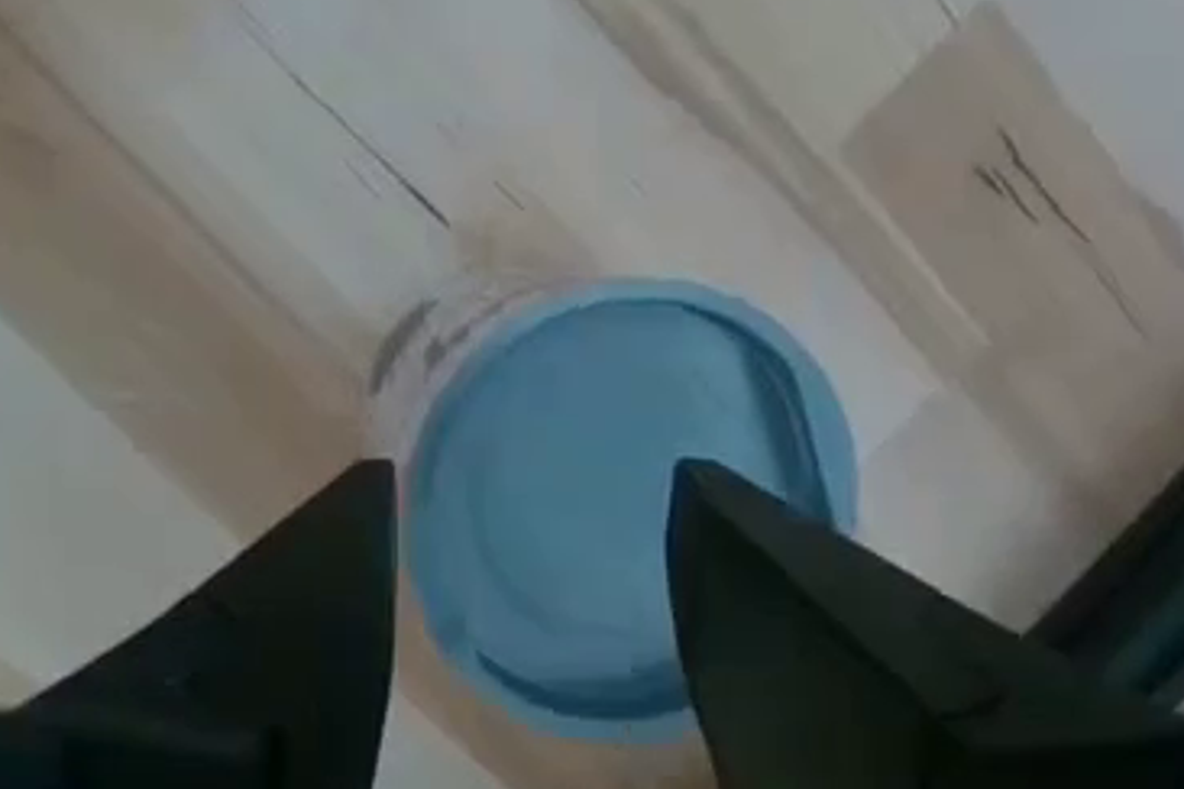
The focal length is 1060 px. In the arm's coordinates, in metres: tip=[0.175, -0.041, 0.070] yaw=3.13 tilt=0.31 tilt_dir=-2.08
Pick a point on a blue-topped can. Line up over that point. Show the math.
Blue-topped can: pixel (619, 502)
Spot straight below the gripper: (490, 456)
Offset right in the picture: about 0.019 m
Offset up in the picture: about -0.008 m
Picture right, in the arm's axes = (cos(yaw), sin(yaw)) = (cos(3.13), sin(3.13)) = (-1.000, 0.012)
Picture up, in the arm's axes = (-sin(yaw), cos(yaw)) = (-0.012, -1.000)
Move = offset right * picture right + offset up * picture up = 0.019 * (-1.000, 0.012) + (-0.008) * (-0.012, -1.000) = (-0.019, 0.008) m
Target = tip + move = (0.175, -0.041) + (-0.019, 0.008) = (0.156, -0.033) m
Length of the move = sqrt((-0.019)^2 + 0.008^2) = 0.021 m
Already lined up (within 0.02 m)? 0.021 >= 0.02, so no
